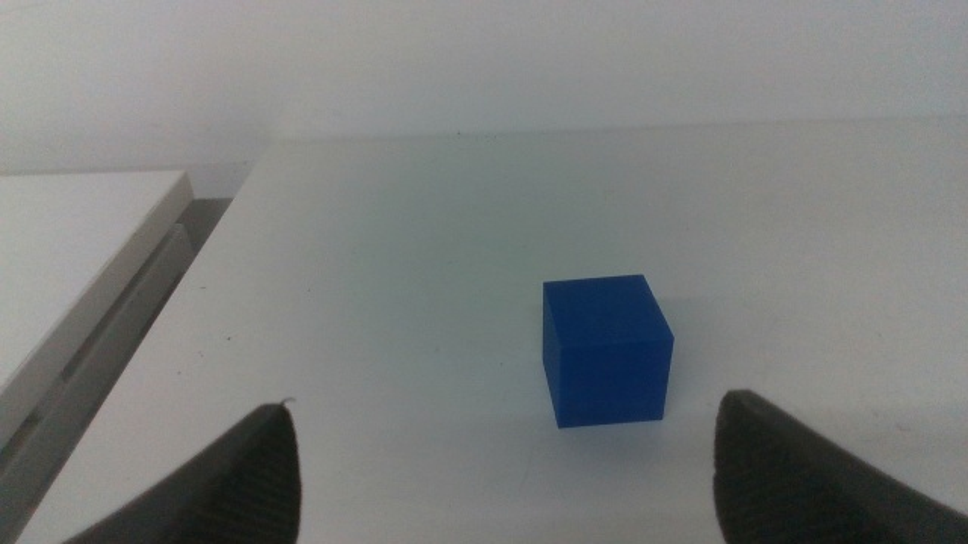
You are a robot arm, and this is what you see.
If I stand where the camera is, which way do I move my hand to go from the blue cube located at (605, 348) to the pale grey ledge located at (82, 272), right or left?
left
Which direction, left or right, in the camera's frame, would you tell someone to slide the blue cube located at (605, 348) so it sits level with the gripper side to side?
left
